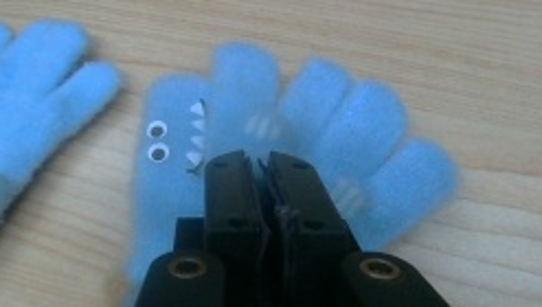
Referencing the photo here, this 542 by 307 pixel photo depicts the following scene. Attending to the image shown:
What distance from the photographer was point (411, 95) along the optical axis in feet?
0.581

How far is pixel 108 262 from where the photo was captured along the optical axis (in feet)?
0.466

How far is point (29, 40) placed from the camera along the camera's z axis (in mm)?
171

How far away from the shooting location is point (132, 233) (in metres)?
0.144

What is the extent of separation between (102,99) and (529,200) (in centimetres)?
14.3

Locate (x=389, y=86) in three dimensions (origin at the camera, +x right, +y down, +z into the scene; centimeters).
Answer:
(4.1, -2.4, 17.8)

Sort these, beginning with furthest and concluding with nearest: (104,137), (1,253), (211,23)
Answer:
1. (211,23)
2. (104,137)
3. (1,253)

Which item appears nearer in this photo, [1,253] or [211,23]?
[1,253]

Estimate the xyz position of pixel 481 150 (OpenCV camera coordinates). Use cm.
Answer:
(6.8, -0.1, 16.7)

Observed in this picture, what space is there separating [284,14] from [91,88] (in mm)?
82

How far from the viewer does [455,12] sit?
0.647 feet

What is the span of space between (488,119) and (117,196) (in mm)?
128

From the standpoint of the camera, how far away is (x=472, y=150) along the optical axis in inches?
6.58

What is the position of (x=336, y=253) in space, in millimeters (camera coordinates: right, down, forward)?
(10, 16, 76)

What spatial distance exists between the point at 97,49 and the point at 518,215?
15.9 centimetres

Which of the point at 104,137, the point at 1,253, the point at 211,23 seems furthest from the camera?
the point at 211,23

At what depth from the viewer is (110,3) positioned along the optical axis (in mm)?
196

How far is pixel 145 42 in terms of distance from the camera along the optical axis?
7.30 inches

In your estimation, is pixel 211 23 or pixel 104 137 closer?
pixel 104 137

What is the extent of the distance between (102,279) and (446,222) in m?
0.107

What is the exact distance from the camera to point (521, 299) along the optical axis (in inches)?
5.65
